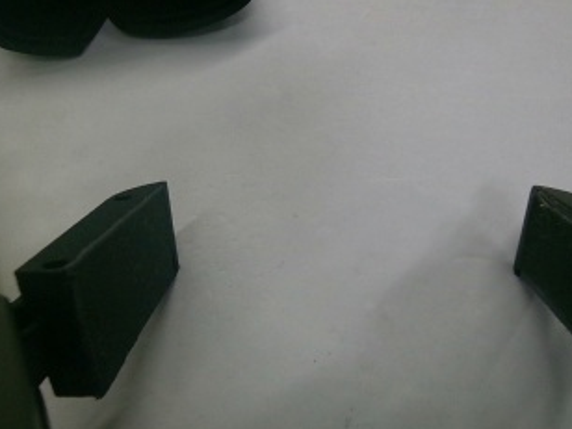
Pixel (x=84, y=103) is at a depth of 13 centimeters.
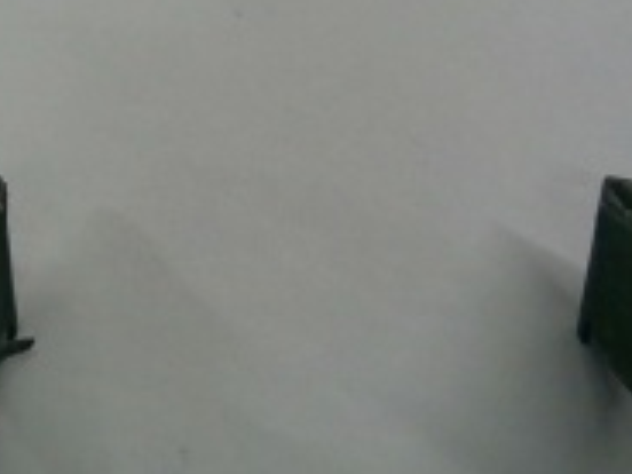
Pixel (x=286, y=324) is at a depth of 11 centimeters.
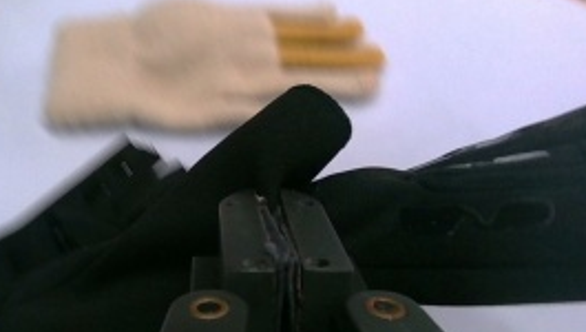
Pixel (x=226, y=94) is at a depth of 28 centimeters.
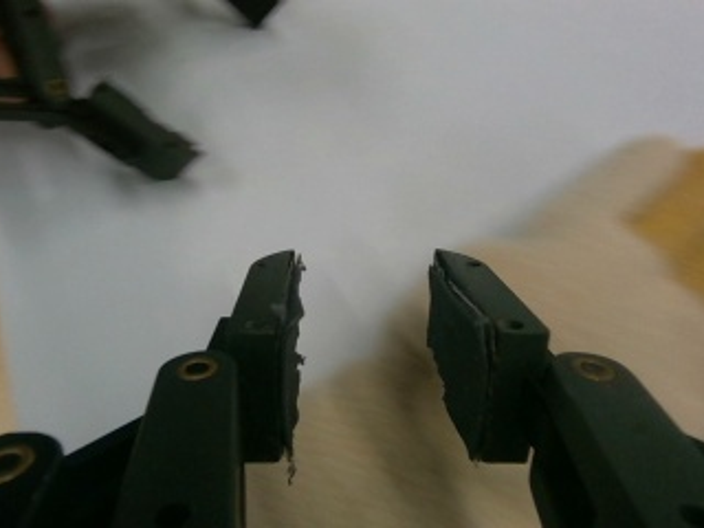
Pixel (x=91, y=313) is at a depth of 15 centimeters.
